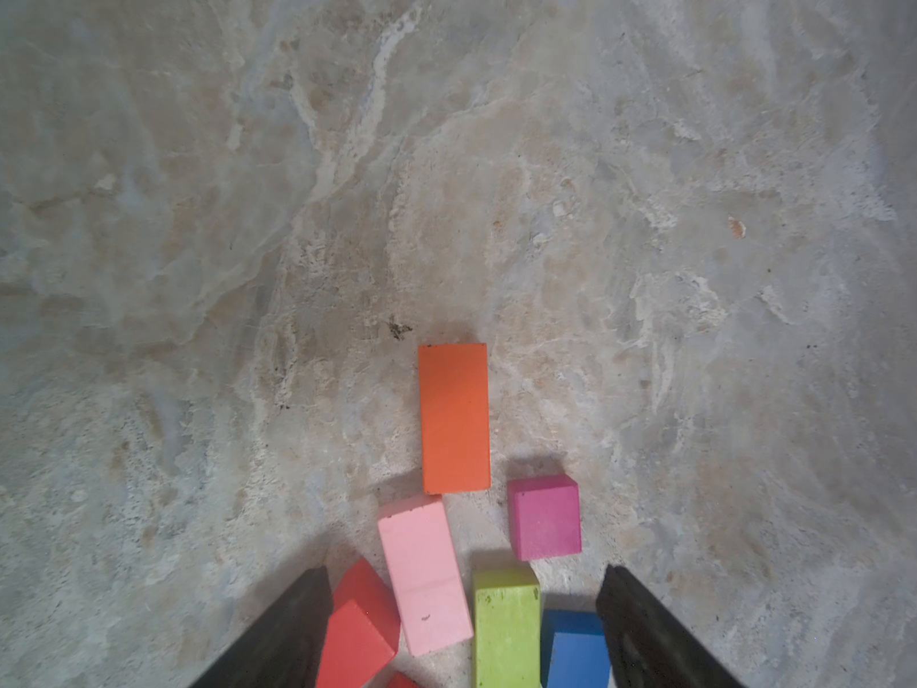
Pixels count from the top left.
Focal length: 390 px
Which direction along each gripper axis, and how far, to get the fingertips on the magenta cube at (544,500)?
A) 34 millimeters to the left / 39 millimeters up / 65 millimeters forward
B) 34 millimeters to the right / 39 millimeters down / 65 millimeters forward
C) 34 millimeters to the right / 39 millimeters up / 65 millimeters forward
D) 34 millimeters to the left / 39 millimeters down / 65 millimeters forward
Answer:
B
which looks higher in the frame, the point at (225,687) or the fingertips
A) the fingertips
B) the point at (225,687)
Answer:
A
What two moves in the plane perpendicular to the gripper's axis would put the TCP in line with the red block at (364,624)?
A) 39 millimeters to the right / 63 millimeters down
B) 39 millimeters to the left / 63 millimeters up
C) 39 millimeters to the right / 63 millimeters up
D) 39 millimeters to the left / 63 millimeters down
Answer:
D
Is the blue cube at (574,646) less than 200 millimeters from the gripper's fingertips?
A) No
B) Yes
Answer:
B
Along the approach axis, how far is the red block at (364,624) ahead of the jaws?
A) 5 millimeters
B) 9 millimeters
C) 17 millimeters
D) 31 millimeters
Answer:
D
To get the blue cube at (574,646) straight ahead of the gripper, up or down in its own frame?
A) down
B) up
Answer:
A
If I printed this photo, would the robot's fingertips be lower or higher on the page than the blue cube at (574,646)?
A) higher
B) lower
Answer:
A
